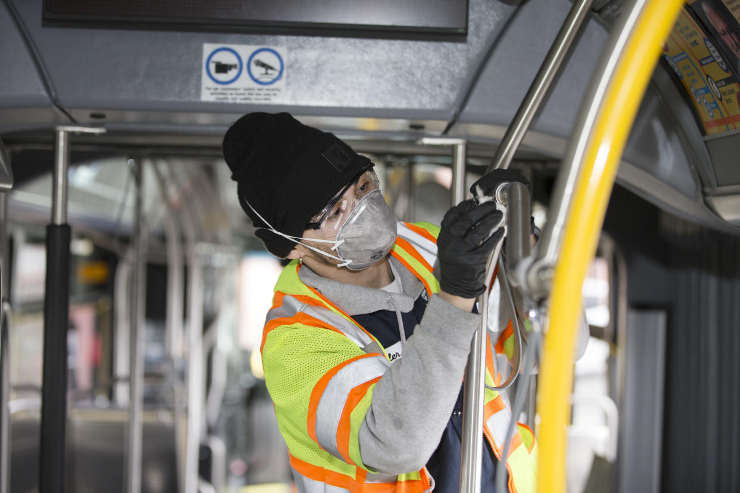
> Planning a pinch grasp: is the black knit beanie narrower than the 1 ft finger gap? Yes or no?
yes
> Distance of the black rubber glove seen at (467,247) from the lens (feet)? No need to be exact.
4 ft
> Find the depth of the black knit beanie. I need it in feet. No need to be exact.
5 ft
